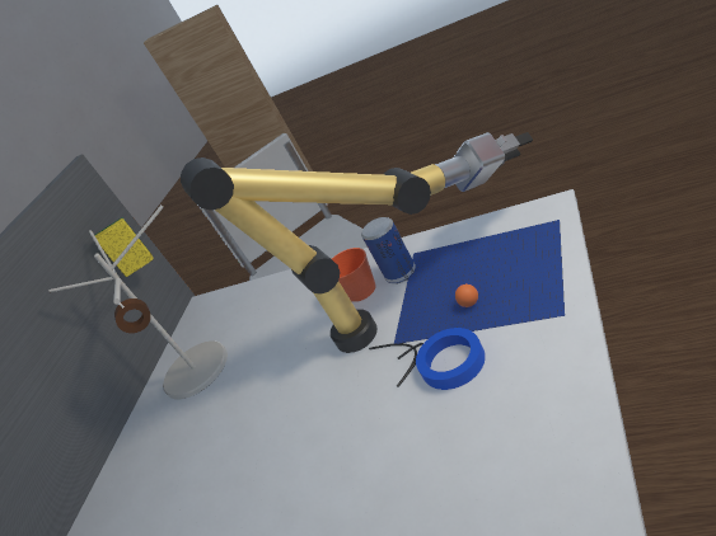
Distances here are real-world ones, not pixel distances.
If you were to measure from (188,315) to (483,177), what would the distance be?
0.79 m

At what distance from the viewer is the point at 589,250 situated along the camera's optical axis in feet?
7.91

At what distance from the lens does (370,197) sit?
1018 millimetres

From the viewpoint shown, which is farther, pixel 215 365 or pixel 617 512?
pixel 215 365

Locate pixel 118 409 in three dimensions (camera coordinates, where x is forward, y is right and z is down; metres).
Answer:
(1.277, -0.483, 0.286)

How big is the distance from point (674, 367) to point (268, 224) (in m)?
1.44

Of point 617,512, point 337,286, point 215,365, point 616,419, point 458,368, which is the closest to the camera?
point 617,512

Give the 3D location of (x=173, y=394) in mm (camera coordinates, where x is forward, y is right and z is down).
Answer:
(1263, -369, 253)

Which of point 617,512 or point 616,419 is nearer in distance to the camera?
point 617,512

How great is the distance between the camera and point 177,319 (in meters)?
1.50

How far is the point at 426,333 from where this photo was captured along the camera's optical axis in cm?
108.9

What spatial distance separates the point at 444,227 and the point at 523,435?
1.832 ft

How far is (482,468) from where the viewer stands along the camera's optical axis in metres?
0.84

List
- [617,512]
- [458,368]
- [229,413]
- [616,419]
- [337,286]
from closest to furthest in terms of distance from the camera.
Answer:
[617,512] → [616,419] → [458,368] → [337,286] → [229,413]

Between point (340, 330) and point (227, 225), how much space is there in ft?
4.36

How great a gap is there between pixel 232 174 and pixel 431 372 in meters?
0.43

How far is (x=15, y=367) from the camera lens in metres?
1.09

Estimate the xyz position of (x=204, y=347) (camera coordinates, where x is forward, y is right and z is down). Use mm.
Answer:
(1346, -328, 170)

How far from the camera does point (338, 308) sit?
109.6 centimetres

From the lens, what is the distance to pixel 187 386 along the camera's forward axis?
1.26 meters

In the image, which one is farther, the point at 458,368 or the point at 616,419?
the point at 458,368

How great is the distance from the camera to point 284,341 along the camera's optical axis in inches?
49.58

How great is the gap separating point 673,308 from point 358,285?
131.3cm
